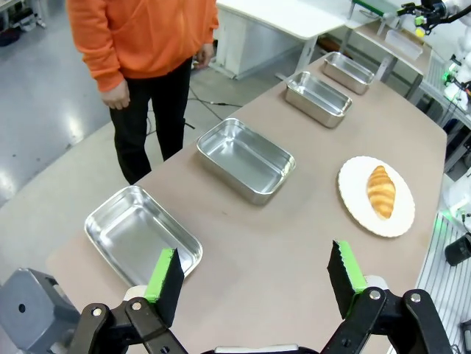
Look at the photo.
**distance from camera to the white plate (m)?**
Approx. 0.59 m

